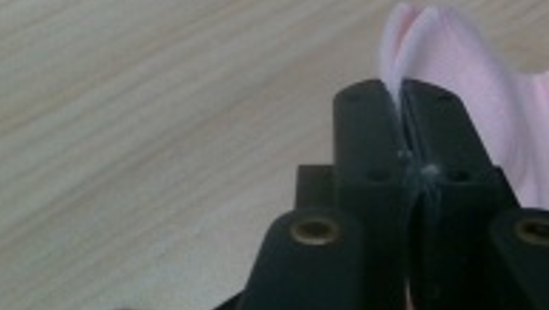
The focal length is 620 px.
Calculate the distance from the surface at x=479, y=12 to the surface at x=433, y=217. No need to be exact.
14 centimetres
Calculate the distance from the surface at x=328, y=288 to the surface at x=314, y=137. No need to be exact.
11 centimetres
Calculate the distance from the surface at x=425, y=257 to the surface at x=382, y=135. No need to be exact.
2 centimetres
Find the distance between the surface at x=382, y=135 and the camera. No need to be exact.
9 centimetres
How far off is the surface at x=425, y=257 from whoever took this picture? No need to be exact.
8 centimetres
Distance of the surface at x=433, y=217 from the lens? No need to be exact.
8 centimetres
